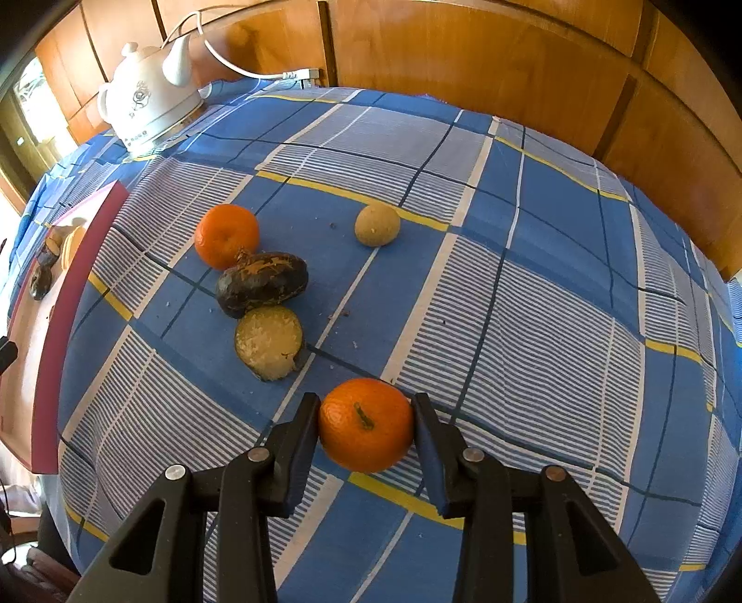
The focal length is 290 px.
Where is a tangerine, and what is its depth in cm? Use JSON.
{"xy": [367, 424], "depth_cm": 9.2}
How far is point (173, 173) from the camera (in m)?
0.22
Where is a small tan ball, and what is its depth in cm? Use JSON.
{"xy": [377, 222], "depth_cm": 16.0}
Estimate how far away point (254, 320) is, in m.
0.13
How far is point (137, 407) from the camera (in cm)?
13.0
